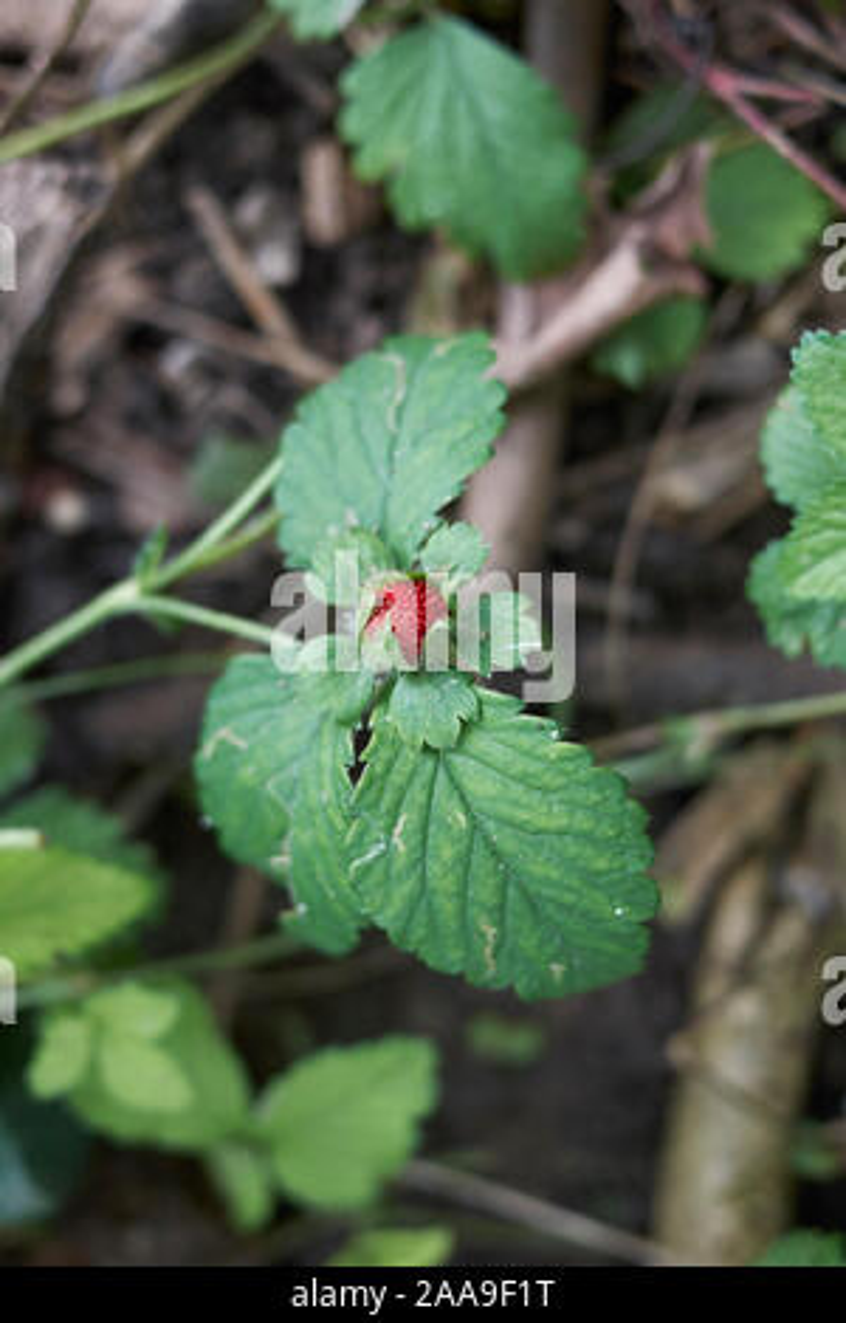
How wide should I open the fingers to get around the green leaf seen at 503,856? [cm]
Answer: Around 3.0 centimeters, I'd say.
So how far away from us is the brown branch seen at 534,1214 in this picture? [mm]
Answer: 303 millimeters, roughly.
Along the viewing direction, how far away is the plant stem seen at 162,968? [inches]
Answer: The depth is 12.1 inches.
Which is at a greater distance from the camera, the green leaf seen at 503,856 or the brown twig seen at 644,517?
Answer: The brown twig is further away.
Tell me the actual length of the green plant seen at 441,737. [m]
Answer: Best guess, 0.072 meters.
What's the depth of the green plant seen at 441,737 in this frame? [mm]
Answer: I'd say 212 millimeters.
